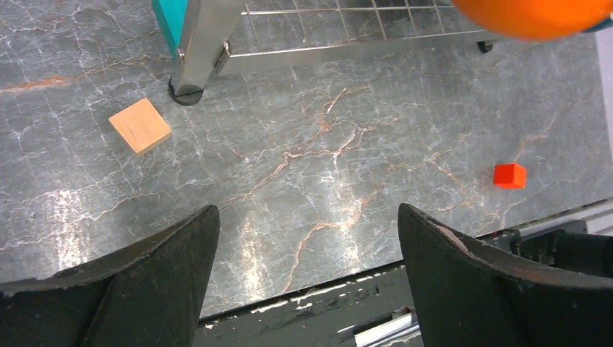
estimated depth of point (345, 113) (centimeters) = 29.1
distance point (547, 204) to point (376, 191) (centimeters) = 32.6
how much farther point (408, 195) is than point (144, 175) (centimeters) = 11.3
